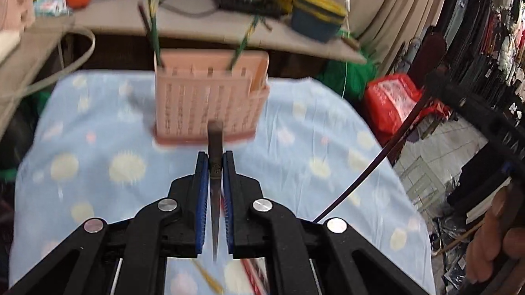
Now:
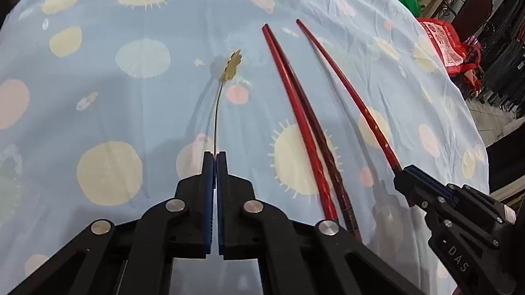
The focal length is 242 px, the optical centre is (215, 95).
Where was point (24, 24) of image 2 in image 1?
[41, 189]
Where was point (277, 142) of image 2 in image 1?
[226, 269]
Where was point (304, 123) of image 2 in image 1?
hidden
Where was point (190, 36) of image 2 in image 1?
hidden
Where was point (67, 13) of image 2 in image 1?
[74, 184]
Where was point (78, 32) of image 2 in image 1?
[89, 205]
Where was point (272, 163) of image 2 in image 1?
[223, 281]
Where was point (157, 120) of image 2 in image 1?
hidden
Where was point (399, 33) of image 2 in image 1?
[335, 144]
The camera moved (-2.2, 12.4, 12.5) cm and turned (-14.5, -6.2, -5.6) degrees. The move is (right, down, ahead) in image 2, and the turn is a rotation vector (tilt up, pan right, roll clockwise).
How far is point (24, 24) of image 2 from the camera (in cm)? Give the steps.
Match in image 1: (41, 189)
Lens distortion: too large to triangulate
Depth by eye ~ 20.6 cm
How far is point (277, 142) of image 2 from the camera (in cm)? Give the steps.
Match in image 1: (226, 269)
Lens distortion: too large to triangulate
Depth by eye ~ 18.0 cm
